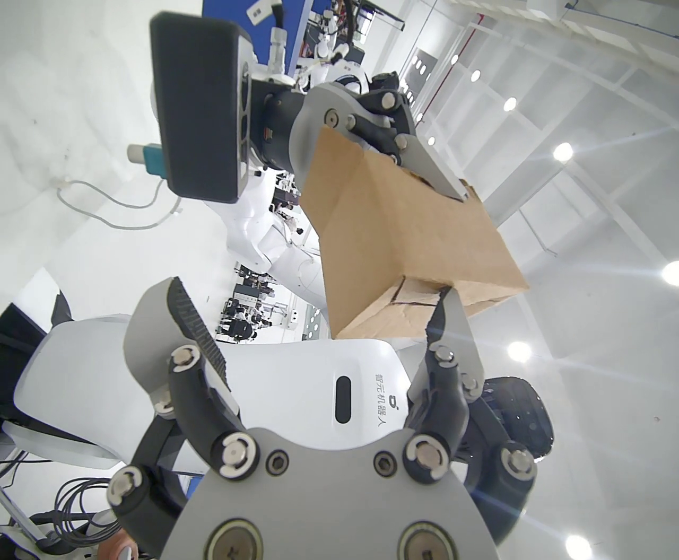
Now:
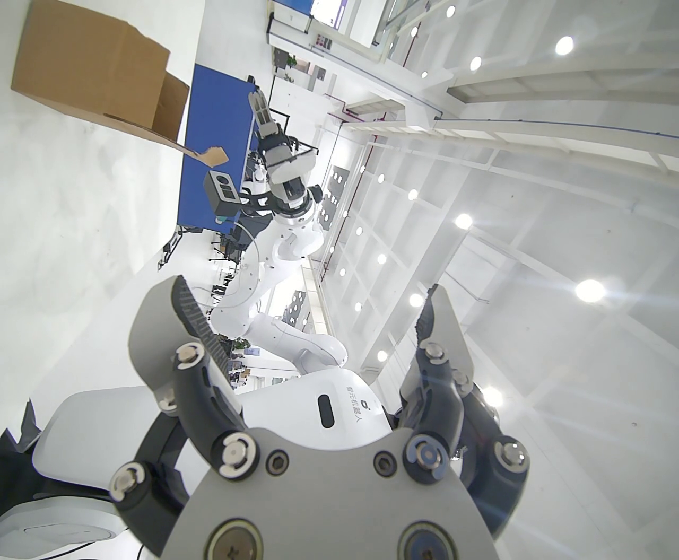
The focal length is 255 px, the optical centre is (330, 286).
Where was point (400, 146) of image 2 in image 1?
[511, 35]
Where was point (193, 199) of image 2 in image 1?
hidden
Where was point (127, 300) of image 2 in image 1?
hidden
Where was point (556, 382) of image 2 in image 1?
[596, 359]
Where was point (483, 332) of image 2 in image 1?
[537, 288]
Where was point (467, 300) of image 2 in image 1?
[533, 248]
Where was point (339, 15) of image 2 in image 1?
out of view
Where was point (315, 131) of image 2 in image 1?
[405, 0]
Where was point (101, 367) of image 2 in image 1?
[150, 251]
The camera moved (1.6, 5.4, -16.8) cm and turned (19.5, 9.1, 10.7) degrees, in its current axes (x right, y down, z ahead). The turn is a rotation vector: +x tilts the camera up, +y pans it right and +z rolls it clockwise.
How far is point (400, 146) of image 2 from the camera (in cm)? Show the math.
Match in image 1: (511, 35)
Lens distortion: too large to triangulate
Depth ~ 731.5 cm
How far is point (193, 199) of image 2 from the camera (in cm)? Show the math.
Match in image 1: hidden, so can't triangulate
Depth ~ 107.5 cm
